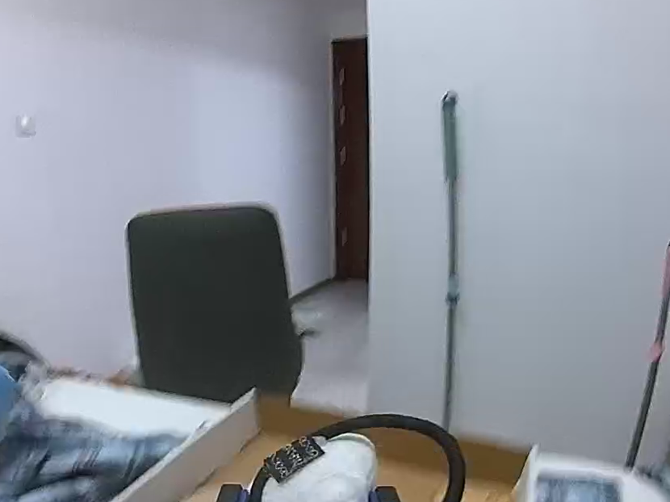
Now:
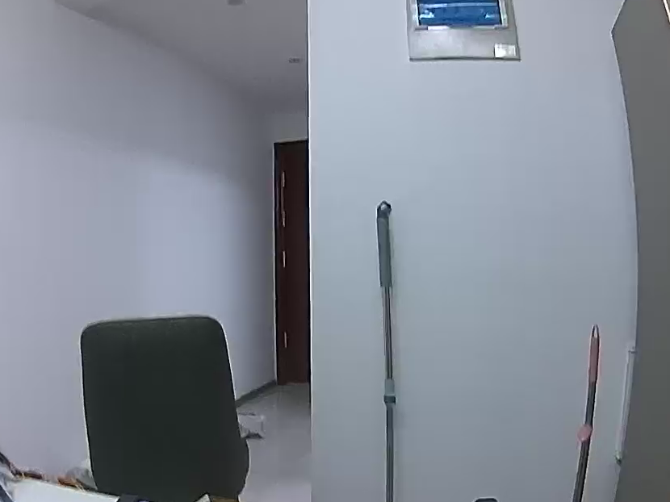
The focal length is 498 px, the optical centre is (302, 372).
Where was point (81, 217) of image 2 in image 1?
[128, 114]
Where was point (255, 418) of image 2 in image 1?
[311, 315]
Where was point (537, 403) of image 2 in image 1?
[604, 315]
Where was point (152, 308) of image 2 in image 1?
[205, 204]
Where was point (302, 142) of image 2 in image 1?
[361, 40]
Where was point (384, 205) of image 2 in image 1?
[450, 95]
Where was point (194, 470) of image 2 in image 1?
[246, 364]
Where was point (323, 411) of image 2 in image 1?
[381, 309]
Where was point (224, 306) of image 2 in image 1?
[279, 198]
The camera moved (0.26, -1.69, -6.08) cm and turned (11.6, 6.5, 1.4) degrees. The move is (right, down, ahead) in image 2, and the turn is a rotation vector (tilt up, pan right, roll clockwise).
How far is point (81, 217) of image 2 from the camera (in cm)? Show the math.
Match in image 1: (128, 114)
Lens distortion: too large to triangulate
Depth ≈ 214.8 cm
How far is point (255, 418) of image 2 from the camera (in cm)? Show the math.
Match in image 1: (311, 315)
Lens distortion: small
Corrected for the turn = (311, 315) rotated by (-11.6, -6.5, -1.4) degrees = (254, 417)
Parallax in x = 254 - 255 = -1 px, too small to triangulate
Depth ≈ 345.0 cm
